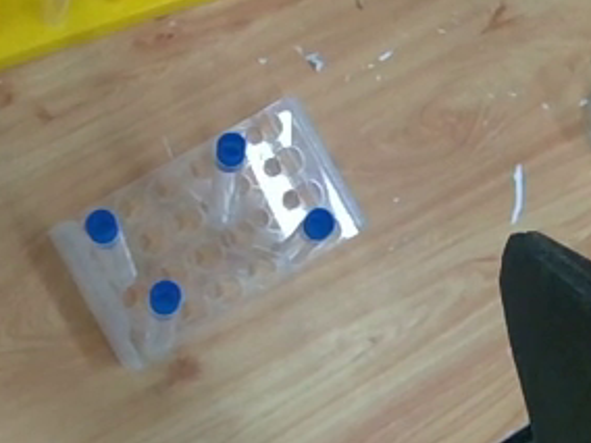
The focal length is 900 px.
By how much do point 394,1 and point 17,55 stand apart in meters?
0.21

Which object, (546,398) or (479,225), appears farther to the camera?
(479,225)

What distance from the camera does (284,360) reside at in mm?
462

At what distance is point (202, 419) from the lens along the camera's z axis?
0.45 metres

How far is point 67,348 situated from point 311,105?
0.17 meters

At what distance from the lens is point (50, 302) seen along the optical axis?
1.404 ft

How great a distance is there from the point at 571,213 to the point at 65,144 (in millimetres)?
283

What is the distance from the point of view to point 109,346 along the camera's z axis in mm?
435

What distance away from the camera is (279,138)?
0.45 meters

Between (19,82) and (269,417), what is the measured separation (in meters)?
0.21

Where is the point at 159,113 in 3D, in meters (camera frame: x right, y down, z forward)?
(-0.069, -0.055, 0.450)

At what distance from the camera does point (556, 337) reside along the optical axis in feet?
0.41

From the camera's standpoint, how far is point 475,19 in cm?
51.0

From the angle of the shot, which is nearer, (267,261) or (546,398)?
(546,398)

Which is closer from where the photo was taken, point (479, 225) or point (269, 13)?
point (269, 13)

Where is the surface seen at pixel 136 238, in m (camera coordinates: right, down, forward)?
(-0.078, 0.007, 0.435)

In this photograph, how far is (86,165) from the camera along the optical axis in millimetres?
437

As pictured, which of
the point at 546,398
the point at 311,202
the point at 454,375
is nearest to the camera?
the point at 546,398

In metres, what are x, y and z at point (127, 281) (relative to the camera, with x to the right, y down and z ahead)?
(-0.080, 0.028, 0.427)

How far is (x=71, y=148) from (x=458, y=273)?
215mm

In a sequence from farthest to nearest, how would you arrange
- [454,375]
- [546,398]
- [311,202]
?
[454,375]
[311,202]
[546,398]

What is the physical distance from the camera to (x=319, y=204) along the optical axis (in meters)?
0.45

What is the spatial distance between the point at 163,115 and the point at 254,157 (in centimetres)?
5.1
